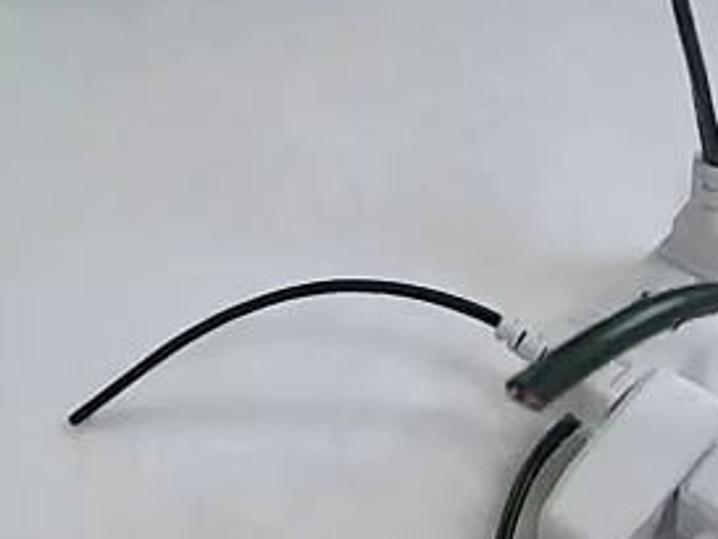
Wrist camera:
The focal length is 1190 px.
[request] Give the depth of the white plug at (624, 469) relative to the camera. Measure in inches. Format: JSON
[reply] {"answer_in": 9.5}
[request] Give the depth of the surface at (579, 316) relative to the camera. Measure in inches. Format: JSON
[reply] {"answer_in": 11.4}
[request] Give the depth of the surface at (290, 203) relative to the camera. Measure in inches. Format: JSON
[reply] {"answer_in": 12.7}
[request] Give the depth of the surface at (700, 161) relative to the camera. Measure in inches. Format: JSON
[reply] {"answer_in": 10.5}
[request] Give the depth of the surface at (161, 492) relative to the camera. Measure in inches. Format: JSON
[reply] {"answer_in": 10.7}
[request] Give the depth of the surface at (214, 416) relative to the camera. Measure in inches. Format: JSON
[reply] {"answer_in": 11.2}
